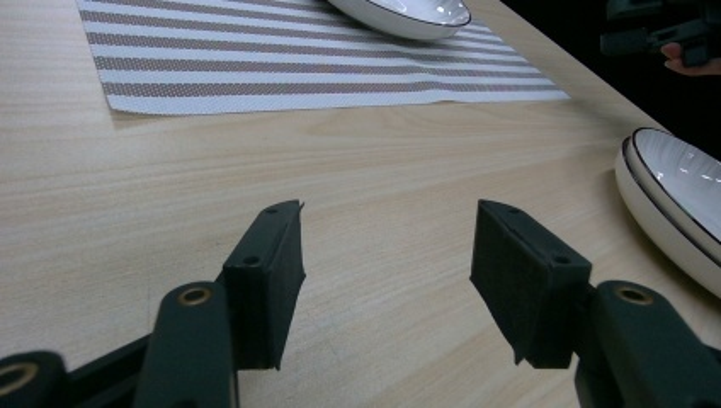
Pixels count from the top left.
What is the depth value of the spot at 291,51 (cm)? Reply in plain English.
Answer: The spot at 291,51 sits 25.8 cm from the camera.
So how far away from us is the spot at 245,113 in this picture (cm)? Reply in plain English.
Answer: The range from the camera to the spot at 245,113 is 19.8 cm.
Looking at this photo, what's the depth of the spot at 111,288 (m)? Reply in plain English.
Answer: In this image, the depth of the spot at 111,288 is roughly 0.118 m.
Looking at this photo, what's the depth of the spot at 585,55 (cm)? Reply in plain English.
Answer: From where the picture was taken, the spot at 585,55 is about 60.2 cm away.
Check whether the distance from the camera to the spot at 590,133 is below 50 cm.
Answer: yes
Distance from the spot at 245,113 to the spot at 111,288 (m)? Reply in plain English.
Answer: The real-world distance between the spot at 111,288 and the spot at 245,113 is approximately 0.112 m.
